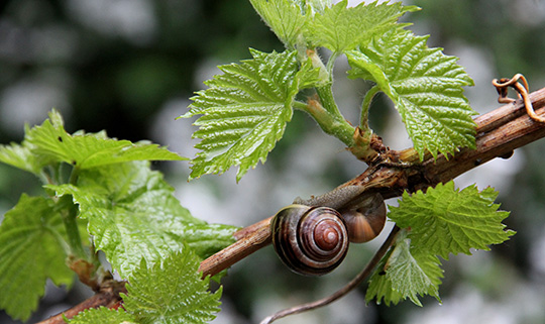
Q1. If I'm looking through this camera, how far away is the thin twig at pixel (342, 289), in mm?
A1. 218 millimeters

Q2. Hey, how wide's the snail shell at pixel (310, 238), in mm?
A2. 19 millimeters

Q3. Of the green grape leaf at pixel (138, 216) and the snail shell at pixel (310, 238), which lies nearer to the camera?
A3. The snail shell

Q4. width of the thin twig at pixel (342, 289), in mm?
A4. 2 millimeters

